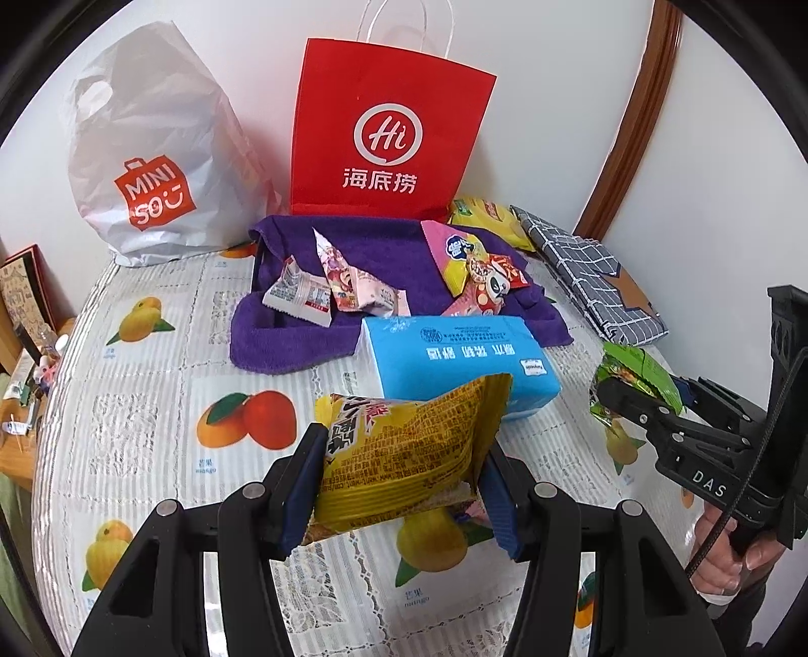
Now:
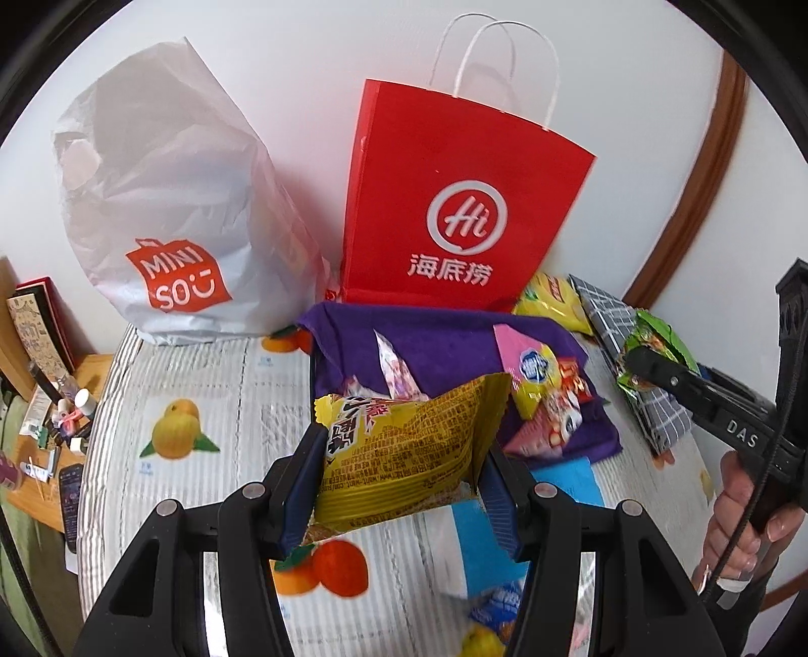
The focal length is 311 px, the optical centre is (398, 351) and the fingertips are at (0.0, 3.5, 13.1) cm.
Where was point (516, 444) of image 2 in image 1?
[449, 313]
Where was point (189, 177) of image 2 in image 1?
[171, 108]
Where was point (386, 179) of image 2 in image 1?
[317, 107]
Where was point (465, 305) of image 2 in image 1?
[396, 213]
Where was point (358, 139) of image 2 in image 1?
[299, 86]
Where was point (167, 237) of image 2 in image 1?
[150, 154]
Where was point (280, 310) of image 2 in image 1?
[235, 221]
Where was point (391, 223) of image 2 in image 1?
[324, 143]
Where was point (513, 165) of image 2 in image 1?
[422, 88]
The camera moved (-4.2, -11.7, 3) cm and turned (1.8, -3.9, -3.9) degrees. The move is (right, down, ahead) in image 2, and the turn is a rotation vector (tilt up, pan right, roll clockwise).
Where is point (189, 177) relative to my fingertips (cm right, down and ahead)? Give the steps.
In image 1: (171, 108)
Lens distortion: too large to triangulate
Estimated depth ≈ 15.1 cm
Right of the camera ≈ -14.2 cm
Down from the camera ≈ -11.8 cm
Offset = (right, down, depth) − fingertips = (-14.2, -11.8, 15.1) − (0.0, 3.5, 13.1) = (-14.2, -15.3, 2.0) cm
Would the fingertips close on that exact spot? no
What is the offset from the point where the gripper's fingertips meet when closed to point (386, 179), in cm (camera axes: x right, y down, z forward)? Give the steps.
In image 1: (317, 107)
Lens distortion: too large to triangulate
Estimated depth ≈ 24.1 cm
Right of the camera ≈ -1.1 cm
Down from the camera ≈ -15.0 cm
Offset = (right, down, depth) − fingertips = (-1.1, -15.0, 24.1) − (0.0, 3.5, 13.1) = (-1.1, -18.5, 11.0) cm
Would the fingertips close on that exact spot? no
